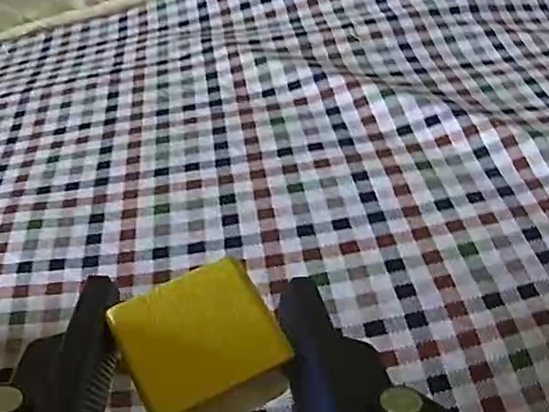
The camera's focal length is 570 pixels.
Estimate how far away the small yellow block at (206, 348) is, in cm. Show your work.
Physical size ≈ 2.8 cm
Endpoints: (134, 382), (274, 318)
Size in pixels = sqrt((274 - 134)^2 + (382 - 318)^2) = 154 px
Distance from the camera = focal length * physical size / size in pixels = 570 * 2.8 / 154 = 10.4 cm
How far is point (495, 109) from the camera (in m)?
0.237
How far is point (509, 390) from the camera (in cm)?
13.5
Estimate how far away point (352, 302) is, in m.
0.176
